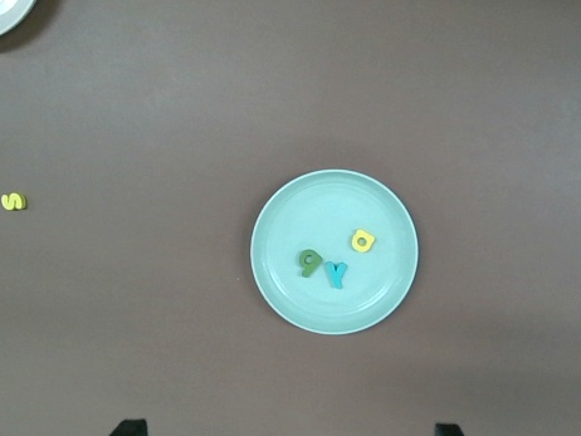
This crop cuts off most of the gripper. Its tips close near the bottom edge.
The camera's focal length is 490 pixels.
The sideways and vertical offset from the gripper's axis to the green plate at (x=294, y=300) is 2.6 centimetres to the left and 4.5 centimetres down.
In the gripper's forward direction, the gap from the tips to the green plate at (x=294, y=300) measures 43.7 centimetres.
